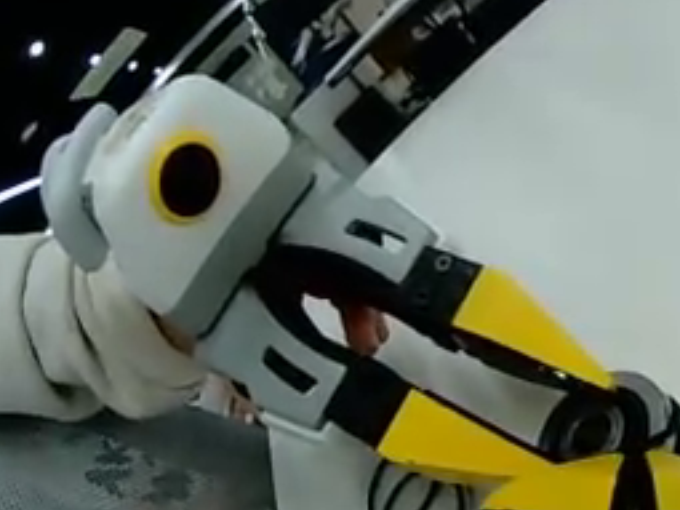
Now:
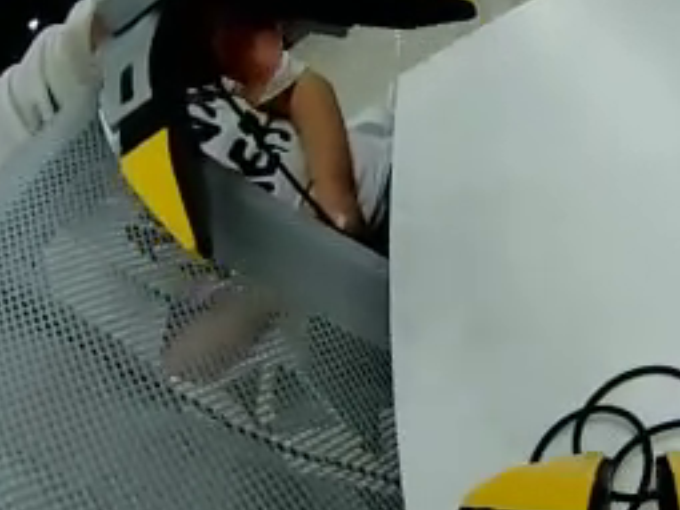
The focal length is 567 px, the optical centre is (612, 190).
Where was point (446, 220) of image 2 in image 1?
hidden
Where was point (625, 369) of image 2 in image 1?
hidden
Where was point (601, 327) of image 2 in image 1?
hidden
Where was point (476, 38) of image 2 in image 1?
hidden
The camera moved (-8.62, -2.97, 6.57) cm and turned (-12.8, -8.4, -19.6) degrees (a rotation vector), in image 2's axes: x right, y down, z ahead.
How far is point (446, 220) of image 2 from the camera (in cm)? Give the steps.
Match in image 1: hidden, so can't triangulate
Estimated depth ≈ 28.3 cm
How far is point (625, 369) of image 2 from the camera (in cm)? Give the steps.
Match in image 1: hidden, so can't triangulate
Estimated depth ≈ 17.3 cm
